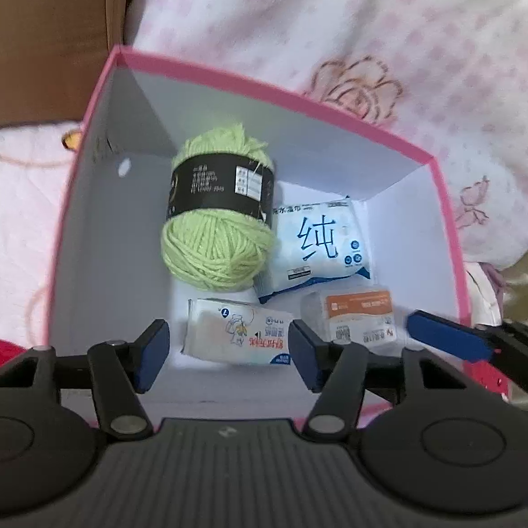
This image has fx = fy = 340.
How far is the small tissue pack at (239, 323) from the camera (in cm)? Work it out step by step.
Real size ≈ 4.5 cm
Edges: (234, 364), (242, 302)
Size in the image = √((242 − 234)² + (364 − 302)²) = 63 px
Depth = focal length × real size ÷ size in the image = 340 × 4.5 ÷ 63 = 24.3 cm
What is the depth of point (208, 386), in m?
0.23
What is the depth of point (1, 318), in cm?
19.4
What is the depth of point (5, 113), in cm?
21.5
